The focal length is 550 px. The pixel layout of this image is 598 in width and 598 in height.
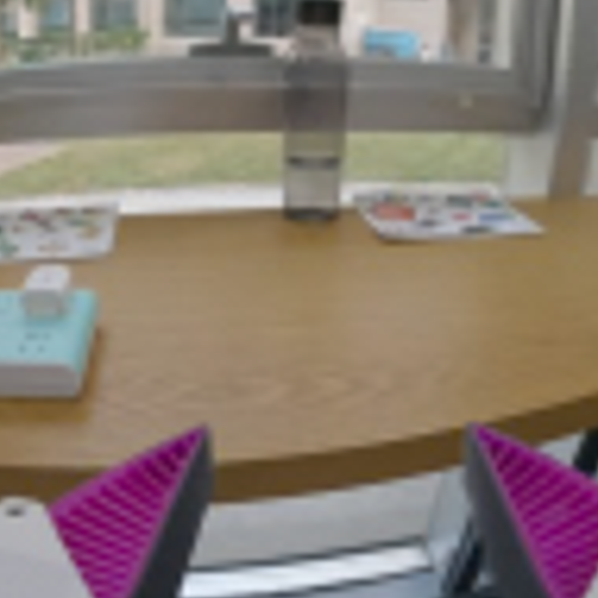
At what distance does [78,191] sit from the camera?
757 millimetres

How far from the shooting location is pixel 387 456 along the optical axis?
0.330 metres

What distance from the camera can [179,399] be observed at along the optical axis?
14.02 inches

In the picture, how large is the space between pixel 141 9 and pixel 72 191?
11.15 inches

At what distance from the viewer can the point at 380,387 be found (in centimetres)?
37.2

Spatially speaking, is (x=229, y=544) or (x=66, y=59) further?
(x=229, y=544)

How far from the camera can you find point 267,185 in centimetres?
79.7

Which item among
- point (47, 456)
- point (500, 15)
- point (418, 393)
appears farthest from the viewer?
point (500, 15)

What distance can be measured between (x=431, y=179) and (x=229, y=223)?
1.251 ft

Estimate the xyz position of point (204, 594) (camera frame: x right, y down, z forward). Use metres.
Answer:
(-0.215, 0.670, 1.090)

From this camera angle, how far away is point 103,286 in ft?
1.598

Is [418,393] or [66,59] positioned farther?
[66,59]

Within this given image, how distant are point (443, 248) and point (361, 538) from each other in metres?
0.888

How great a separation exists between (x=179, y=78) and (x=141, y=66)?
53 millimetres

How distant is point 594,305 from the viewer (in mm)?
464

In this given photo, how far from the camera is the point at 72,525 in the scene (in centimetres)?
10.3

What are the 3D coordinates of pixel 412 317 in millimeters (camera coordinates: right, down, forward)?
(94, 17, 454)

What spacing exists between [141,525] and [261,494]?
228mm

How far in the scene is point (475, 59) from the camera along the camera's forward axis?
73.9cm

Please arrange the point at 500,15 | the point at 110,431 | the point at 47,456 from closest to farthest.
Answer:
the point at 47,456 → the point at 110,431 → the point at 500,15

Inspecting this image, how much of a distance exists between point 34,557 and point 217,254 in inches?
18.81

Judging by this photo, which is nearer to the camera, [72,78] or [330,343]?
[330,343]

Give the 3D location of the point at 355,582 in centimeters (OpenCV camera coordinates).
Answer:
(11.9, 66.1, 114.6)
